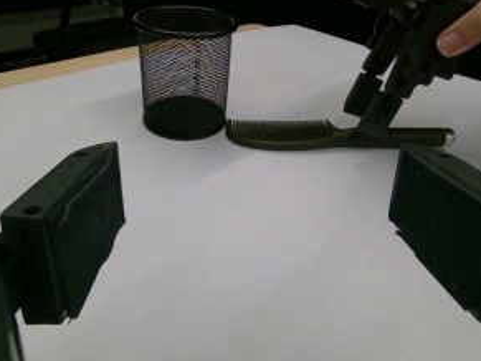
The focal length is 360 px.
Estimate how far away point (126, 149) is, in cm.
31.6
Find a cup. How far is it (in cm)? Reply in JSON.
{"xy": [184, 95], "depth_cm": 30.8}
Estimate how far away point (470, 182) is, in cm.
8.0
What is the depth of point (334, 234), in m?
0.252
